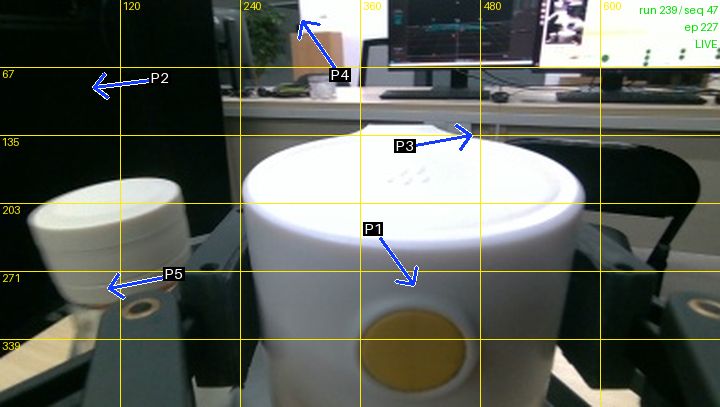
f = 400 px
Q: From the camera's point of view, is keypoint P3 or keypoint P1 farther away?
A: keypoint P3
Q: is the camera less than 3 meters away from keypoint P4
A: nope
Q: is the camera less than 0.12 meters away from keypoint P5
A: nope
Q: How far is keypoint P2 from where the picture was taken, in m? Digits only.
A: 1.40
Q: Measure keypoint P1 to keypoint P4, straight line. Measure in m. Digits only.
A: 4.50
